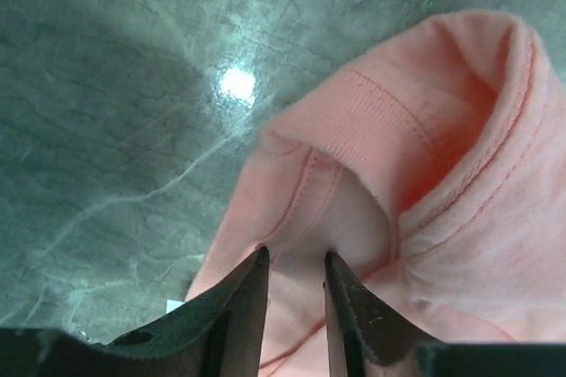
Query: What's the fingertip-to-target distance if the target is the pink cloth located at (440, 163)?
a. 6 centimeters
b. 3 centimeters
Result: a
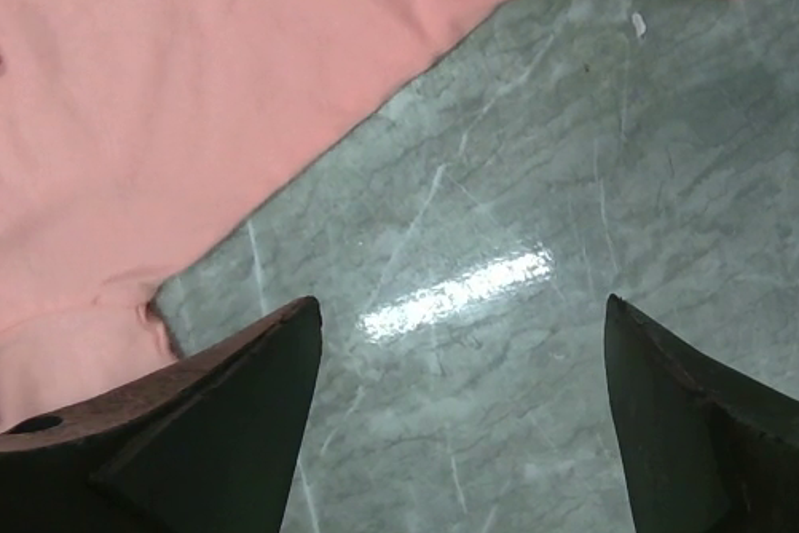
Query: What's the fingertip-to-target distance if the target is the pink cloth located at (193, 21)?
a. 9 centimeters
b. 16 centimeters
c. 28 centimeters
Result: b
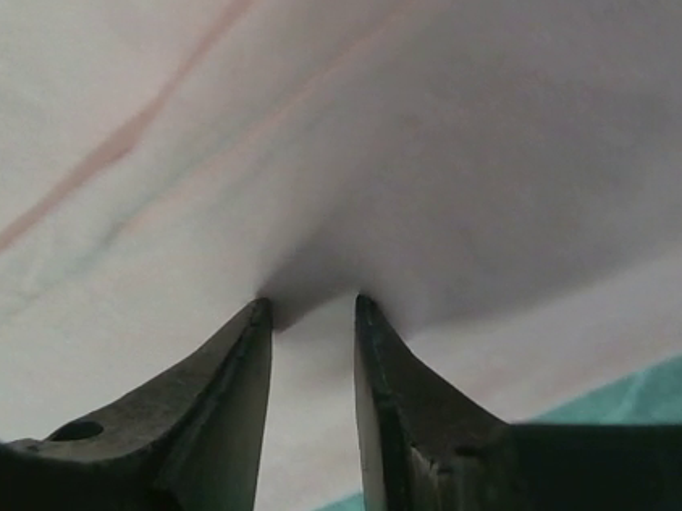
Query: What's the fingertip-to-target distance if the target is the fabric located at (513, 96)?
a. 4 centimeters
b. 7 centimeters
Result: b
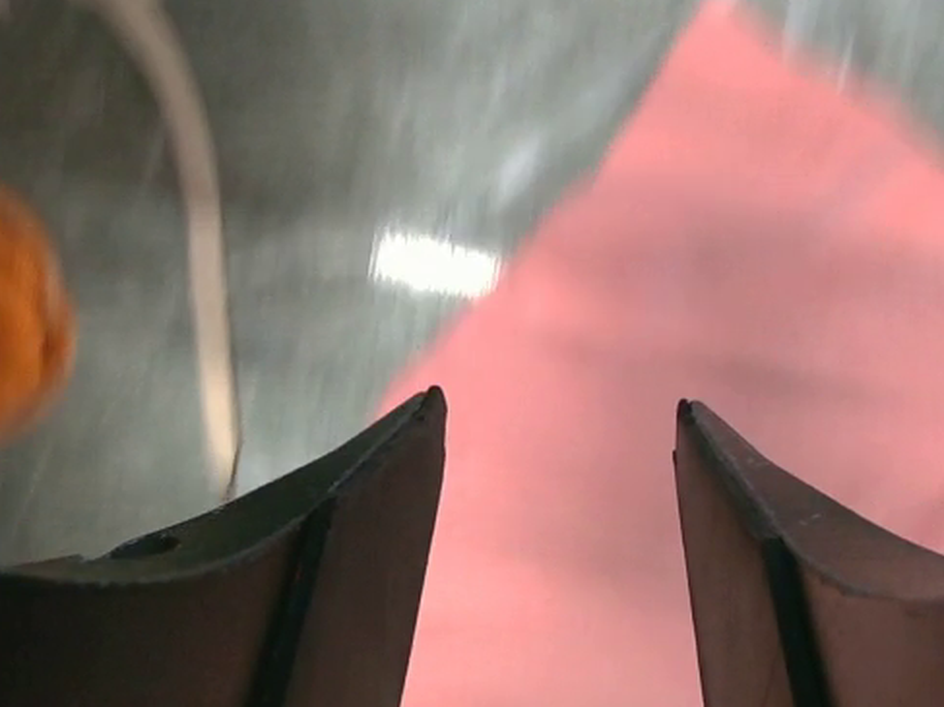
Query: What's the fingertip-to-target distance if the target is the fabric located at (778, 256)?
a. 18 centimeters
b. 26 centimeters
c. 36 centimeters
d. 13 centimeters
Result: d
